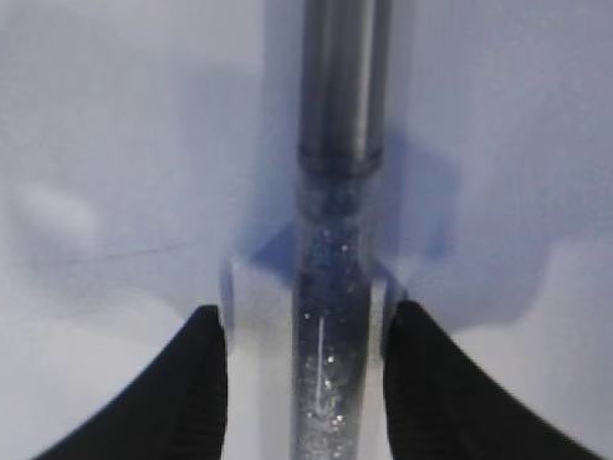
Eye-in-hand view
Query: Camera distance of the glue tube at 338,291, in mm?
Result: roughly 110 millimeters
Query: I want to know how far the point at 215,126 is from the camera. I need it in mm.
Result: roughly 108 millimeters
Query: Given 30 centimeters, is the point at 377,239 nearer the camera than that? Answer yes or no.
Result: yes
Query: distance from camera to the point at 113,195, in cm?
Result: roughly 11.7 centimeters
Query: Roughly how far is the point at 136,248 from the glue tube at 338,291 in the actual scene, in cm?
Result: roughly 4.3 centimeters
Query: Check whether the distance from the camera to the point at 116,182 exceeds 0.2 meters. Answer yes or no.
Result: no
